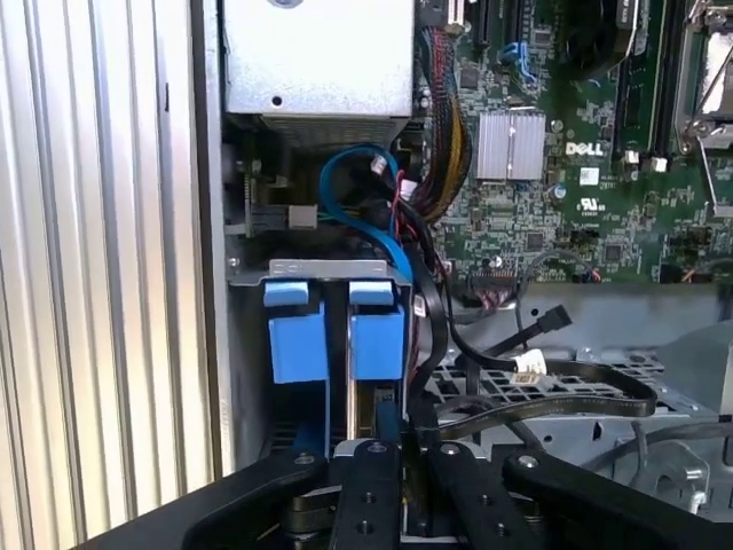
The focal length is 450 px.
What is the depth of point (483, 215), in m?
0.306
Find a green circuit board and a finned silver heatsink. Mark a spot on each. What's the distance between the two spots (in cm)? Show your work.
Green circuit board: at (645, 217), depth ≈ 31.4 cm
Finned silver heatsink: at (510, 134), depth ≈ 29.3 cm
Difference across the image ≈ 11.4 cm
Depth difference = 31.4 - 29.3 = 2.1 cm
Total distance = sqrt(difference across the image^2 + depth difference^2) = sqrt(11.4^2 + 2.1^2) = 11.6 cm
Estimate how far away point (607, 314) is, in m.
0.339
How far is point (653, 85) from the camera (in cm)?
27.3
